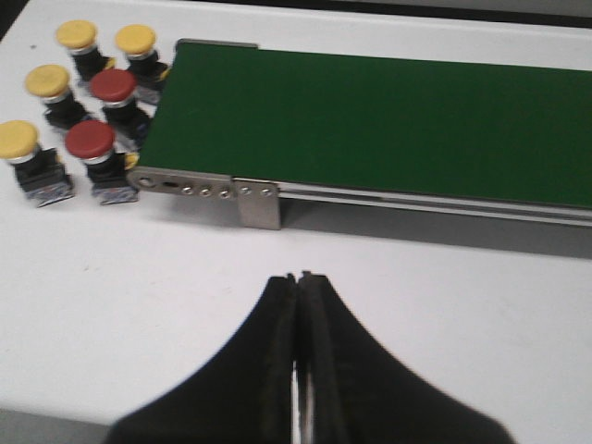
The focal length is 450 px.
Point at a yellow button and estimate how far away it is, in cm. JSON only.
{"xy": [134, 39], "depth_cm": 42.1}
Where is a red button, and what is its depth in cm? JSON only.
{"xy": [112, 85], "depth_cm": 38.6}
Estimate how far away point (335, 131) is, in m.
0.366
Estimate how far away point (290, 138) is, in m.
0.363
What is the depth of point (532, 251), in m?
0.384
